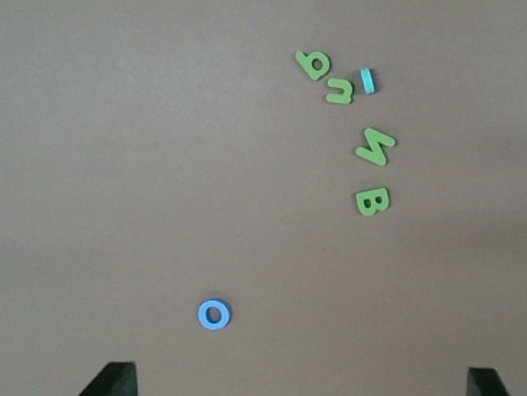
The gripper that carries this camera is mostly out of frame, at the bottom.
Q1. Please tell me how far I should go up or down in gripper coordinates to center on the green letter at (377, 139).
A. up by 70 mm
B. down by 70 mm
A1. A

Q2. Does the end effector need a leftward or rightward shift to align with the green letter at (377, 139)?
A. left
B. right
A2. B

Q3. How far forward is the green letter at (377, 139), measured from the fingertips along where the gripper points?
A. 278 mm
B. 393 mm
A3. B

